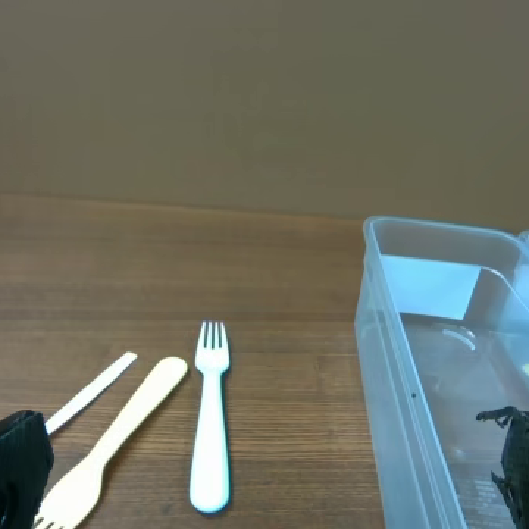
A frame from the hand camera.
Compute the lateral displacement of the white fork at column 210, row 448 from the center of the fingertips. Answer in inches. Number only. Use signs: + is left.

1.6

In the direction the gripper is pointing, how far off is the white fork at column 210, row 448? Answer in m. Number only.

0.142

